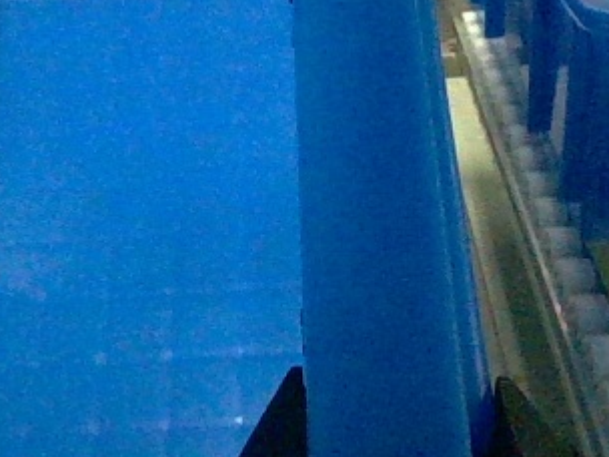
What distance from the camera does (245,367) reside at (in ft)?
0.84

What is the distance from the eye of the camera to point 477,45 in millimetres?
773

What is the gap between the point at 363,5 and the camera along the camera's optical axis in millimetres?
101

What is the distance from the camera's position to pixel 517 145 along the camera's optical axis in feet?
2.15

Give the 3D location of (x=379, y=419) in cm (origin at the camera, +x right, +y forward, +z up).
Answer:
(0.7, 7.7, -1.8)

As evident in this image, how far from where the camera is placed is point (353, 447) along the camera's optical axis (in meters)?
0.07

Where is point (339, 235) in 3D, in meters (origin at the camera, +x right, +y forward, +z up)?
(0.004, 0.086, -0.001)

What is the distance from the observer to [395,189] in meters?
0.09

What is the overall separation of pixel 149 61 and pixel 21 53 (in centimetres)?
4.7

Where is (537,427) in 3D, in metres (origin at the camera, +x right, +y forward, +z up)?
(0.025, 0.086, -0.021)

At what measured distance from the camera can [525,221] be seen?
0.60 metres

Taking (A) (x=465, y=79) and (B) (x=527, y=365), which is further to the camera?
(A) (x=465, y=79)

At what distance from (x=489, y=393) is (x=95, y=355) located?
0.18 meters

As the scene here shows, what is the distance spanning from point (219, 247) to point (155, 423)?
61mm

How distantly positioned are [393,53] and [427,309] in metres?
0.03

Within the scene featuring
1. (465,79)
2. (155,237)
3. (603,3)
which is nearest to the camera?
(155,237)

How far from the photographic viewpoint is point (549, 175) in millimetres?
594

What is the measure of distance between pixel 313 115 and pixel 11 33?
0.23m

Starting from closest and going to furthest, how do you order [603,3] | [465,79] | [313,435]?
[313,435], [603,3], [465,79]

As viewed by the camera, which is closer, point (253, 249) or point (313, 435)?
point (313, 435)

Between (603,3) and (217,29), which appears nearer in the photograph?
(217,29)

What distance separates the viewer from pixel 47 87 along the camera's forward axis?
278 millimetres
